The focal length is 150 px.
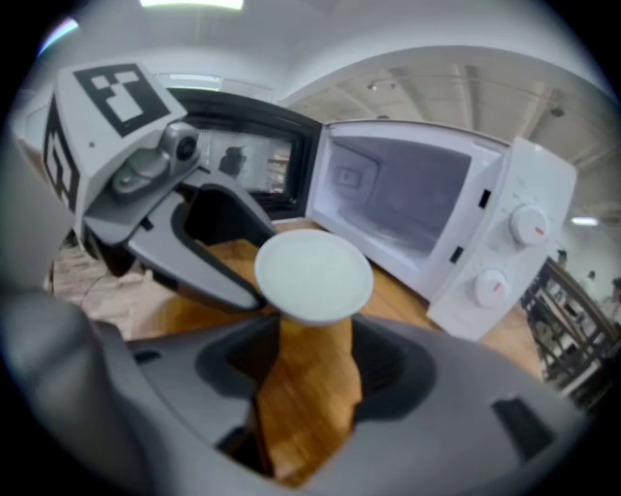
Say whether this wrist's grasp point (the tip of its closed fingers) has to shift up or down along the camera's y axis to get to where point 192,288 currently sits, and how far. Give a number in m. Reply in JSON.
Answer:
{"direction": "up", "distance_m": 0.029}

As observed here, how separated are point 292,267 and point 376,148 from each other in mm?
392

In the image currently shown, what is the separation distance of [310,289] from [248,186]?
249 millimetres

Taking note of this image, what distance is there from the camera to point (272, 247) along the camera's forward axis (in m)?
0.131

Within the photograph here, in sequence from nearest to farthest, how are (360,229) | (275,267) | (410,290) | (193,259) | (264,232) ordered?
(193,259) → (275,267) → (264,232) → (410,290) → (360,229)

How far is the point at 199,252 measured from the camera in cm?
7.2

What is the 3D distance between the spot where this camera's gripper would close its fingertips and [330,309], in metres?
0.022

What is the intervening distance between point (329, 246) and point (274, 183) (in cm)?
22.6

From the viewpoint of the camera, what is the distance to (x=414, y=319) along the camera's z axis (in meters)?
0.170

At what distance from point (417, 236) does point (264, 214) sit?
14.68 inches

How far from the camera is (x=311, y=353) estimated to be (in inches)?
4.88

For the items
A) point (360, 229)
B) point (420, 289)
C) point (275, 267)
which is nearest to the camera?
point (275, 267)

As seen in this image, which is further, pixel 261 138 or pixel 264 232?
pixel 261 138

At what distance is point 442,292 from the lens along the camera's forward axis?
0.147 m

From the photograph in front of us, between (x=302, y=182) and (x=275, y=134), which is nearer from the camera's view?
(x=275, y=134)

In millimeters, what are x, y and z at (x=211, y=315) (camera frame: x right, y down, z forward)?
(-113, 78, 132)

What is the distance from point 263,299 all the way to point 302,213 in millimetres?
301

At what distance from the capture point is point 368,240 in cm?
25.8

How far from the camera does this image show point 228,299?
0.075 metres

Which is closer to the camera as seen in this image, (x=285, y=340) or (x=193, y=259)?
(x=193, y=259)

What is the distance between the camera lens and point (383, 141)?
20.5 cm

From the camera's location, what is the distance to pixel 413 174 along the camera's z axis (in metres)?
0.364

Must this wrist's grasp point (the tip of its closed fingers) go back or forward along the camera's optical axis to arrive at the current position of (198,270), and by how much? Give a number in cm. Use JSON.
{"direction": "back", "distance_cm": 3.9}

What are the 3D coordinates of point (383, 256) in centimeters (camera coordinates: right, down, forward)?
(12.1, 2.0, 23.6)

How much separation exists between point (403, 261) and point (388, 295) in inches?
2.38

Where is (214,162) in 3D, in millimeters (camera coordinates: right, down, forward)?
(-166, -140, 199)

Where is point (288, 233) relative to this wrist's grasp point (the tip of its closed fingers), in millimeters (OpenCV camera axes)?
(-17, -64, 36)
